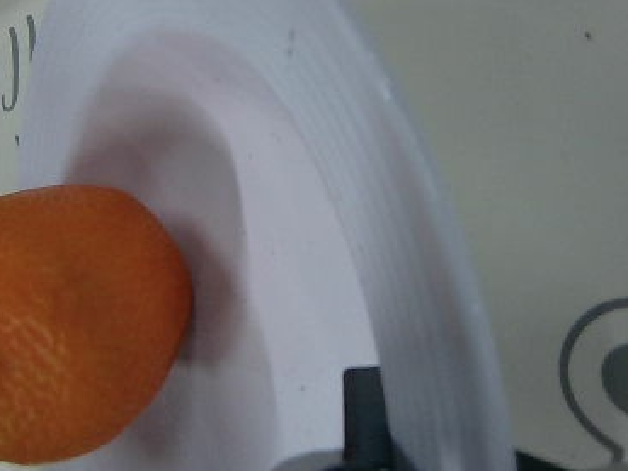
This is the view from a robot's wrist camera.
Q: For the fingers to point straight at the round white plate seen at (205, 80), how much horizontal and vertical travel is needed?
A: Left: 40 mm, up: 67 mm
